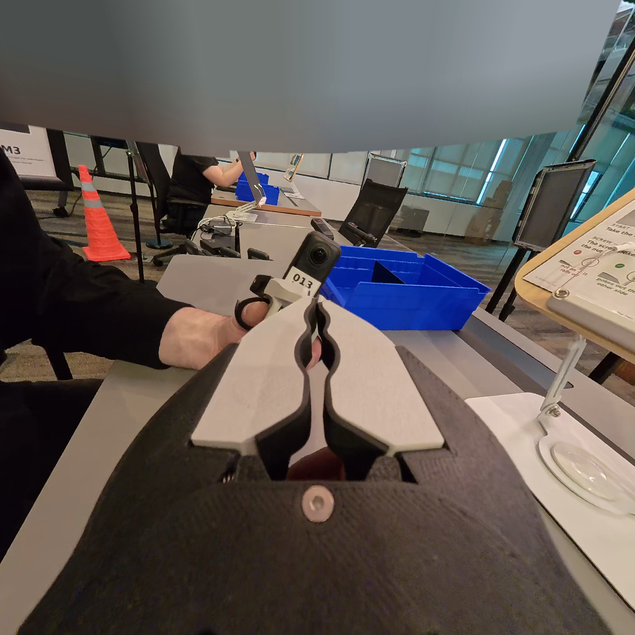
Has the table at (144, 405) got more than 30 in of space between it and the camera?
nope

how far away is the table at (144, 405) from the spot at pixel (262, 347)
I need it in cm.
27 cm

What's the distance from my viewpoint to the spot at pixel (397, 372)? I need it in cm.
8 cm

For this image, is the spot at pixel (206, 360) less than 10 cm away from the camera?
nope

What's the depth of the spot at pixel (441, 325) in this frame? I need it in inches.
21 in

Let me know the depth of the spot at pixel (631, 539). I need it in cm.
24 cm

